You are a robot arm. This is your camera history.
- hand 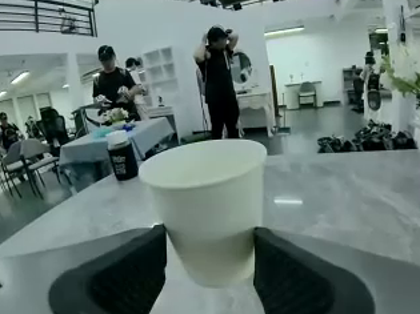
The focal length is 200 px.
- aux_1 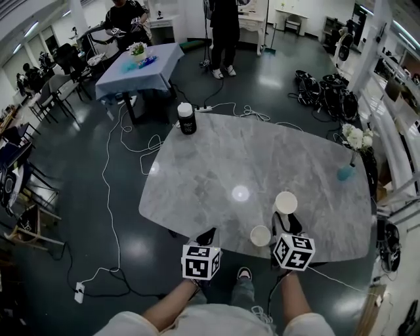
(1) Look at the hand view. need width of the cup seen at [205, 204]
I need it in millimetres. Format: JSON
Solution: {"value_mm": 52}
